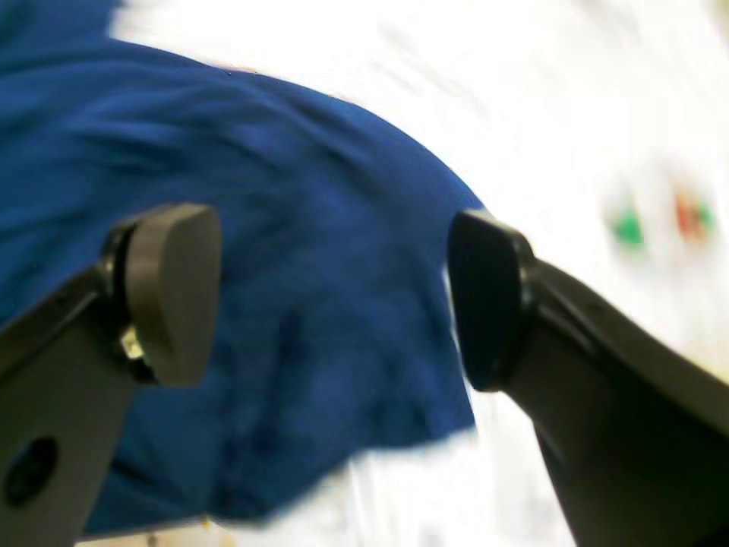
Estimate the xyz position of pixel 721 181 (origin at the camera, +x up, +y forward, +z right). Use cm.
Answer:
(5.3, 25.8, 20.7)

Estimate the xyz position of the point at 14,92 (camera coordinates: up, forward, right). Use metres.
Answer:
(0.111, 0.235, -0.214)

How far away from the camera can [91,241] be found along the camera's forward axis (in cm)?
23.4

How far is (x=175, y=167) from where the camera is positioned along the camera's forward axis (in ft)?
0.788

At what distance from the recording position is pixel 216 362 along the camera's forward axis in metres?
0.225

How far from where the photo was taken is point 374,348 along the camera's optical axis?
233 millimetres

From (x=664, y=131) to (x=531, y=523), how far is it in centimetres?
23.6

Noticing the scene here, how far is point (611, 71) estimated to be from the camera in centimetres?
26.3

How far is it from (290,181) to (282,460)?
15.8 cm

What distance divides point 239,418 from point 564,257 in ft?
0.672

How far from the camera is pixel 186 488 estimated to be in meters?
0.219

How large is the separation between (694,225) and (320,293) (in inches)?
8.60

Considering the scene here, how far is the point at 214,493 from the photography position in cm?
22.1

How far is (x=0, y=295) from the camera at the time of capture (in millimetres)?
225

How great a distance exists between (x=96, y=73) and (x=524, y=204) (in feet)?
0.887

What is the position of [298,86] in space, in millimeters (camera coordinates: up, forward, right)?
(113, 249, -41)

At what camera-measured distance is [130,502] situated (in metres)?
0.216

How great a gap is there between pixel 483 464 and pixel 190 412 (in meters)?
0.162
